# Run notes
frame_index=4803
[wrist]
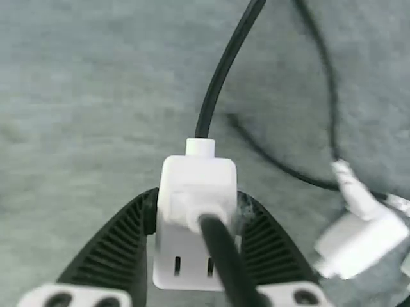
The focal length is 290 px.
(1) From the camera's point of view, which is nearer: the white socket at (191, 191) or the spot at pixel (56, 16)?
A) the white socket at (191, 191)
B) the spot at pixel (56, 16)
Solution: A) the white socket at (191, 191)
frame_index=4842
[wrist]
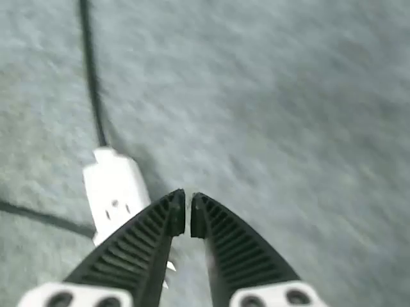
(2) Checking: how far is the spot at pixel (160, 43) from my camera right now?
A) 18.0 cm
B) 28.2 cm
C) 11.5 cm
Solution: A) 18.0 cm
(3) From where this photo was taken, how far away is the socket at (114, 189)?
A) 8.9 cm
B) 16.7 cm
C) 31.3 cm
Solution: B) 16.7 cm
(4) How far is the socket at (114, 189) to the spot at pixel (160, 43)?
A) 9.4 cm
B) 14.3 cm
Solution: A) 9.4 cm
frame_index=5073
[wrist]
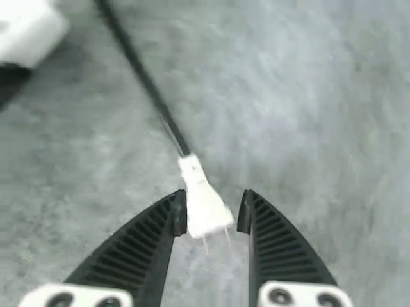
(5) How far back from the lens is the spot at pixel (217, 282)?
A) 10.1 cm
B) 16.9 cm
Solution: B) 16.9 cm
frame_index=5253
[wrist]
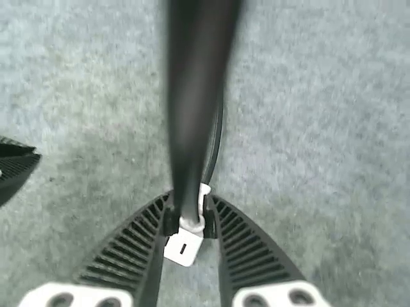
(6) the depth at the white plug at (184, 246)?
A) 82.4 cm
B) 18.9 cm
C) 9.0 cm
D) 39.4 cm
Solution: B) 18.9 cm
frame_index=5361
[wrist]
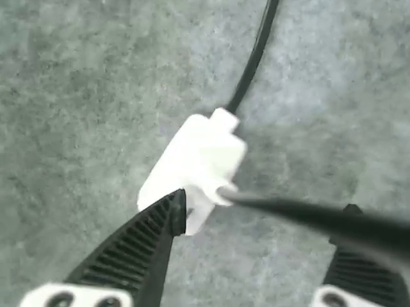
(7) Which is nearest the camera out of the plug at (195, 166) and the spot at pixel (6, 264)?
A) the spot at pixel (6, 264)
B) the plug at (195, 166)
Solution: B) the plug at (195, 166)
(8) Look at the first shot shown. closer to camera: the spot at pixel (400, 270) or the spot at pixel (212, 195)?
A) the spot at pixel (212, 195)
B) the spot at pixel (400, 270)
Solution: A) the spot at pixel (212, 195)
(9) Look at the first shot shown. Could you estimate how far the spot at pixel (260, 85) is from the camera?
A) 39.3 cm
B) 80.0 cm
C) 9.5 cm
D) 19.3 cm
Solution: D) 19.3 cm
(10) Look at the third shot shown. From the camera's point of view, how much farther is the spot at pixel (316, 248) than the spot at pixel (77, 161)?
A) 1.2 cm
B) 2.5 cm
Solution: B) 2.5 cm
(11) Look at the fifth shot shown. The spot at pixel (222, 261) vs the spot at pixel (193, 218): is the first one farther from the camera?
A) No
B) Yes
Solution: B) Yes
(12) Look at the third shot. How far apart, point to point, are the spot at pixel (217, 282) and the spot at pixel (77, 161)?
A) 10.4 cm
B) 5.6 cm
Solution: A) 10.4 cm
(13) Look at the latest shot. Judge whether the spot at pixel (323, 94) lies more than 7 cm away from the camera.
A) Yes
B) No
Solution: A) Yes
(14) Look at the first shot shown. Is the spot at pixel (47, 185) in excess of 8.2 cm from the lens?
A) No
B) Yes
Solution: B) Yes
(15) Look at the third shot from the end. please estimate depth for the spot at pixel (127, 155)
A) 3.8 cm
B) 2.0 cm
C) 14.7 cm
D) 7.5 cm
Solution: C) 14.7 cm
